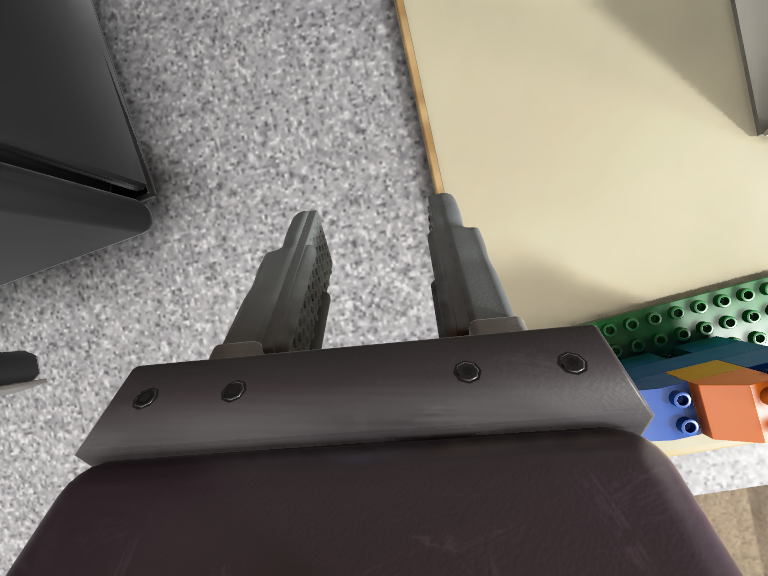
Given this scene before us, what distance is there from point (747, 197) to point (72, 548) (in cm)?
38.3

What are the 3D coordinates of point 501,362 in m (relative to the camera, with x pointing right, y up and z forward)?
(0.021, -0.013, 0.062)

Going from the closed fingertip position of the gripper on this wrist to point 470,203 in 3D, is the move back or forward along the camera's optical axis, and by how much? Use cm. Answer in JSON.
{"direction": "forward", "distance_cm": 11.8}

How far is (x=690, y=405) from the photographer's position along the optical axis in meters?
0.201

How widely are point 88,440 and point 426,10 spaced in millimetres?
327

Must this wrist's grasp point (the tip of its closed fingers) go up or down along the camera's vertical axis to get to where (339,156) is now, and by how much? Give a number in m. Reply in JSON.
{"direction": "up", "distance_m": 0.084}

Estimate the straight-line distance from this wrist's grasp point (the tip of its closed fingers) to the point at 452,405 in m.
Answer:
0.105

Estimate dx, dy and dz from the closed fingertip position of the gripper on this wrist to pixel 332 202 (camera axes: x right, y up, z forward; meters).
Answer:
(-0.040, 0.047, 0.139)

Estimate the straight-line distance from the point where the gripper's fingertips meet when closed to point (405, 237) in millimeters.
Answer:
137

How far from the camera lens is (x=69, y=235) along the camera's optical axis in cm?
23.6

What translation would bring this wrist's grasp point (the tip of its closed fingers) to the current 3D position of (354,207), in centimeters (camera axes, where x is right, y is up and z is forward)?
(-2.1, 4.2, 13.7)

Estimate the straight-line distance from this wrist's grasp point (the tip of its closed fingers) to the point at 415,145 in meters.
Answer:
0.163

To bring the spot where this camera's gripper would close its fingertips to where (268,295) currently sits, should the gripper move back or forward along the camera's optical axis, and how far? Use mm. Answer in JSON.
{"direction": "back", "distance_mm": 49}

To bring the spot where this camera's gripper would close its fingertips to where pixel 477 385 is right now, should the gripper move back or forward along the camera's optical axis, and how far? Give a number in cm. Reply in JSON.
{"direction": "back", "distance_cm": 9.2}

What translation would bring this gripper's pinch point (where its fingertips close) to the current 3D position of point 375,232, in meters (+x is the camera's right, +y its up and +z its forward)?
(-0.004, 0.021, 0.137)

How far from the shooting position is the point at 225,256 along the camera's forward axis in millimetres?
299

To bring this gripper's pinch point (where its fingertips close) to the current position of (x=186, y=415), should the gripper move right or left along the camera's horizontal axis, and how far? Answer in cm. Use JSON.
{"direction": "left", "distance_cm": 3.2}

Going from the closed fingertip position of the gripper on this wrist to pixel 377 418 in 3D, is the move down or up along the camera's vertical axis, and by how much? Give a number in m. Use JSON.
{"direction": "down", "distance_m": 0.046}

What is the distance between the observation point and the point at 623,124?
259mm

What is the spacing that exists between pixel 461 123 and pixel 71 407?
16.44 inches
